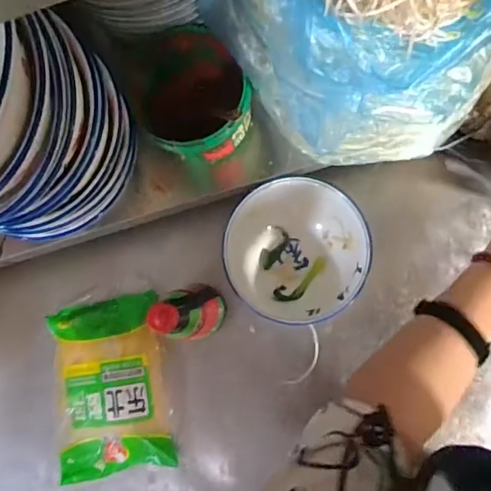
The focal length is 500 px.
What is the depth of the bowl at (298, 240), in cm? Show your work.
Endpoints: (222, 250), (372, 250)
True size ~ 19.6 cm
Size in the image = 372 - 222 = 150 px
Distance from the camera = focal length * true size / size in the image = 500 * 19.6 / 150 = 65.3 cm
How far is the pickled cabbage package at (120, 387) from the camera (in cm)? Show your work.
Endpoints: (96, 302), (118, 472)
True size ~ 23.8 cm
Size in the image = sqrt((118 - 96)**2 + (472 - 302)**2) = 171 px
Distance from the camera = focal length * true size / size in the image = 500 * 23.8 / 171 = 69.6 cm
